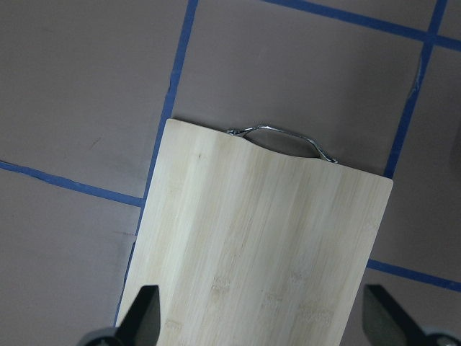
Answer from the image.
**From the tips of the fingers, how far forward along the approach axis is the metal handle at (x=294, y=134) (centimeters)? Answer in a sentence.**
Along the tool axis, the metal handle at (x=294, y=134) sits beyond the tool tip by 19.8 centimeters.

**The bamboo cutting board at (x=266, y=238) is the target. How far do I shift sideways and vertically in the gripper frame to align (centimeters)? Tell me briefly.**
It's 2.2 centimeters right and 3.0 centimeters down.

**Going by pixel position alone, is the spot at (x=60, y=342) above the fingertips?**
No.

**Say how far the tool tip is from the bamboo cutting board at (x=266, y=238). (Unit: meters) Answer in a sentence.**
From the fingertips, the distance to the bamboo cutting board at (x=266, y=238) comes to 0.190 meters.

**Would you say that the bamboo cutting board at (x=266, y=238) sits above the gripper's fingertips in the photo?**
Yes.

